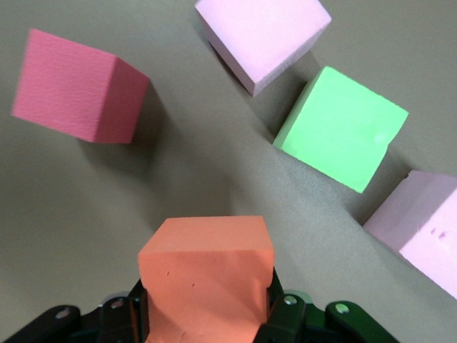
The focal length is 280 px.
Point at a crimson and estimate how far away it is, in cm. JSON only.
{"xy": [72, 86], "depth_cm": 18.0}
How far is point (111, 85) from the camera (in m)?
0.18
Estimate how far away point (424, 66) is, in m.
0.22
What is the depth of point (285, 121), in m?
0.23
